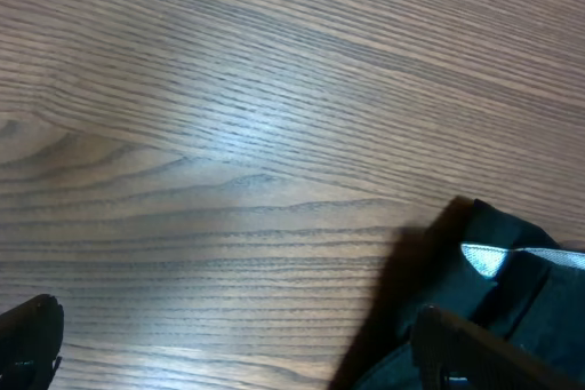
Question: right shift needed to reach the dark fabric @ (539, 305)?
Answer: Yes

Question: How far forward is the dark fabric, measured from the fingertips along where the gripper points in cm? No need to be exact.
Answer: 12cm

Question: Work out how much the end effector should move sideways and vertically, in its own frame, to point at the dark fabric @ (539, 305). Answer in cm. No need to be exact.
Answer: 20cm right; 11cm down

